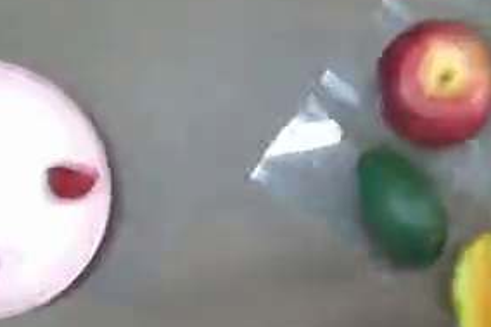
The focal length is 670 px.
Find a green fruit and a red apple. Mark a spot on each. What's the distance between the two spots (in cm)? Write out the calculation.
Green fruit: pixel (401, 203), depth ≈ 49.4 cm
Red apple: pixel (436, 73), depth ≈ 40.9 cm
Offset in the image plane ≈ 7.4 cm
Depth offset = 49.4 - 40.9 = 8.5 cm
Straight-line distance = √(offset in the image plane² + depth offset²) = √(7.4² + 8.5²) = 11.3 cm
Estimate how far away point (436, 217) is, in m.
0.500
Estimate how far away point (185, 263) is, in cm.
56.5
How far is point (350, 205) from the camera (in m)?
0.573
